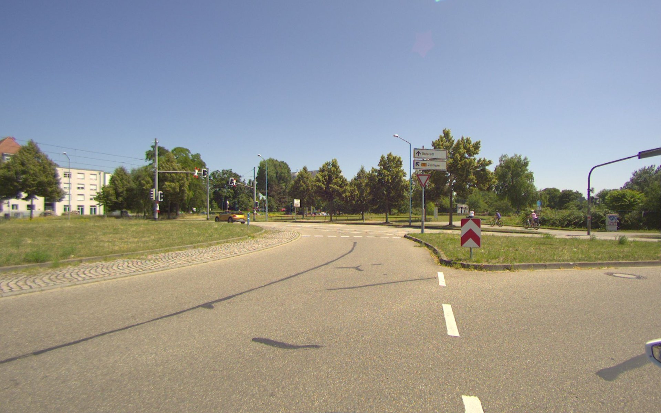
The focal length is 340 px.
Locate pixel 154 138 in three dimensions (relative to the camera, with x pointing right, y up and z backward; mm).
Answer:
(-19120, 7287, -36320)

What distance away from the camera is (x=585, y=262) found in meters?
9.41

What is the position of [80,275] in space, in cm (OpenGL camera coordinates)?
(-504, -128, -677)

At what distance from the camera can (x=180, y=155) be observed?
6426 cm

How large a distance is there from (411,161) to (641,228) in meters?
25.9

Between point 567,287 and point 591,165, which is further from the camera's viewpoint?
point 591,165

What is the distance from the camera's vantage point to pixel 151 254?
948 centimetres

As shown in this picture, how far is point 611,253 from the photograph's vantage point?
10265 millimetres

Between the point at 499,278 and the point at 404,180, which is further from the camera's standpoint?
the point at 404,180

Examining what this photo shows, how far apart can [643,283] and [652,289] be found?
21.4 inches

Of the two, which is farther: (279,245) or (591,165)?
(591,165)

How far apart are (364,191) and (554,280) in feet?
162

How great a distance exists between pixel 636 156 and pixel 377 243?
21.0 meters

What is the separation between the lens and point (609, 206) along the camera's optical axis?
35.1m

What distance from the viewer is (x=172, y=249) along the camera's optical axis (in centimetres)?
1044

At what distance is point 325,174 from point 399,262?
42.3 m

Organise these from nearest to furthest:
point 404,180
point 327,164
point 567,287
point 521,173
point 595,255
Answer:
point 567,287, point 595,255, point 404,180, point 327,164, point 521,173

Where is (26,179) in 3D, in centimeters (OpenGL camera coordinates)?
(-4555, 421, -5038)

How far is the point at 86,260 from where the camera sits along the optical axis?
8182 millimetres

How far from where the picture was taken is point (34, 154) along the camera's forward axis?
53.4 meters

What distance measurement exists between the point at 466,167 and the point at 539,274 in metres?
27.9

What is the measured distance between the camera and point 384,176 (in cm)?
4321

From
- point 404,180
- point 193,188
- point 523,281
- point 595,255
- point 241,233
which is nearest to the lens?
point 523,281
